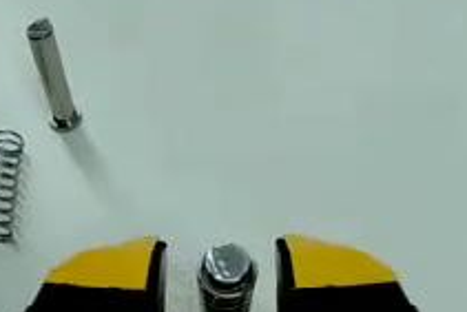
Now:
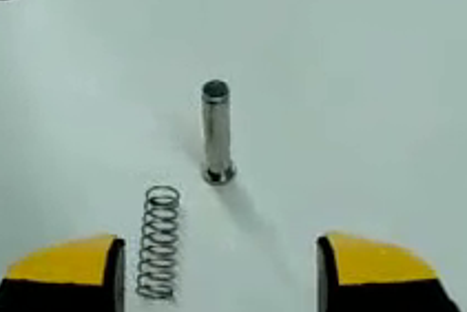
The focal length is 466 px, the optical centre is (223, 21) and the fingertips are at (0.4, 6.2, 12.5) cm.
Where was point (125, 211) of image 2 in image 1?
out of view
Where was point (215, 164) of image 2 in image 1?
[59, 110]
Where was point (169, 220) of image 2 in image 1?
[12, 165]
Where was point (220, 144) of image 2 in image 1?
[56, 86]
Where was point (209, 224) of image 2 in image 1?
[54, 170]
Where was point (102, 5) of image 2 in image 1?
out of view
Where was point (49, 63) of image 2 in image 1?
out of view
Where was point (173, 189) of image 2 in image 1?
[17, 134]
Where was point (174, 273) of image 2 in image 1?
[16, 216]
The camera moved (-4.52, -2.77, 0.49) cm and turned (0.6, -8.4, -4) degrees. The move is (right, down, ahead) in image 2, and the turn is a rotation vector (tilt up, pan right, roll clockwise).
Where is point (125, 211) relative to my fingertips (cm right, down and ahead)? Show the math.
Match in image 1: out of view, so can't triangulate
Estimated depth ≈ 20.4 cm
Right of the camera ≈ -4.6 cm
Down from the camera ≈ 9.0 cm
From the fingertips = (right, down, depth) - fingertips = (-4.6, 9.0, 20.4) - (0.4, 6.2, 12.5) = (-5.0, 2.8, 7.9) cm
Between the fingers? no
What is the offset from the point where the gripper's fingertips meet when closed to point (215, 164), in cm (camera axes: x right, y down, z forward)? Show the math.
Match in image 1: (59, 110)
Lens distortion: too large to triangulate
Estimated depth ≈ 21.1 cm
Right of the camera ≈ -0.4 cm
Down from the camera ≈ 6.7 cm
From the fingertips = (right, down, depth) - fingertips = (-0.4, 6.7, 21.1) - (0.4, 6.2, 12.5) = (-0.8, 0.5, 8.6) cm
Between the fingers? no
